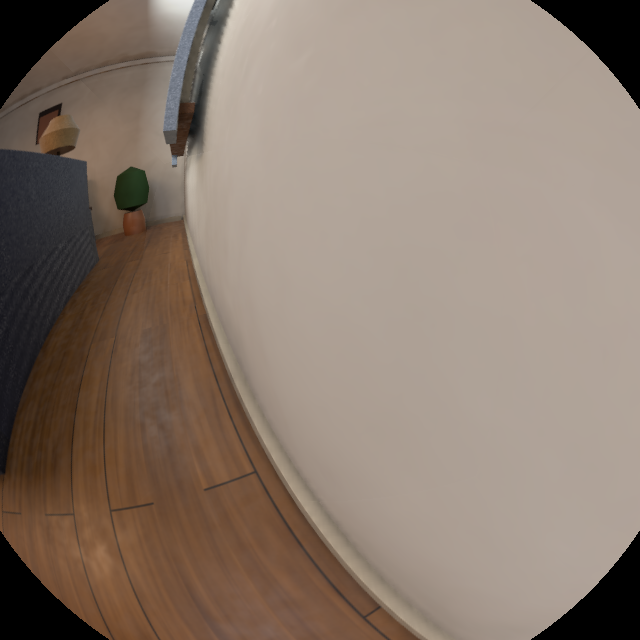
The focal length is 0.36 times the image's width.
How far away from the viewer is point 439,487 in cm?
10.2

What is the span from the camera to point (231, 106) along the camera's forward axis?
265 millimetres

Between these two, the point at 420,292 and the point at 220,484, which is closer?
the point at 420,292

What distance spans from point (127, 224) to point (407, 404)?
341.0cm

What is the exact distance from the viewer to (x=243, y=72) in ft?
0.66

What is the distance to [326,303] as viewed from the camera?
0.16m

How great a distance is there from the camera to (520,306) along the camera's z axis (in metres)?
0.06

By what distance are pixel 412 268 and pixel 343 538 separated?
17.05 inches

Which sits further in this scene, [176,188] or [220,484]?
[176,188]

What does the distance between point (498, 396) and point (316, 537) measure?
0.47 m

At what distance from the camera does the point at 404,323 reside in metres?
0.11

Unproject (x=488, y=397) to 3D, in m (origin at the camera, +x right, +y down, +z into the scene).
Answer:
(0.071, 0.032, 0.075)

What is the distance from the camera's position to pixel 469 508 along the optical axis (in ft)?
0.27

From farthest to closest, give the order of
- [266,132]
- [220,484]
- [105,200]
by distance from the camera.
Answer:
[105,200] → [220,484] → [266,132]

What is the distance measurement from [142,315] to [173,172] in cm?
297.3

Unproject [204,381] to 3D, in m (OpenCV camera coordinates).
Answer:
(-0.344, 0.183, 0.612)

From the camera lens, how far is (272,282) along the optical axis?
24.3 cm

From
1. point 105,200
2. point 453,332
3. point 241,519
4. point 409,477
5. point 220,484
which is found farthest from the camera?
point 105,200

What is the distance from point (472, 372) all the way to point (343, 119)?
0.15 meters

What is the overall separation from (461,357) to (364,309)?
0.204 ft

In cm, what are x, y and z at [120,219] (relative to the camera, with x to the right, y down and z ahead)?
(-294.3, -148.3, 227.0)

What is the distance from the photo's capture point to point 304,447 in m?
0.30

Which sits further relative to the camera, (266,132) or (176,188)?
(176,188)
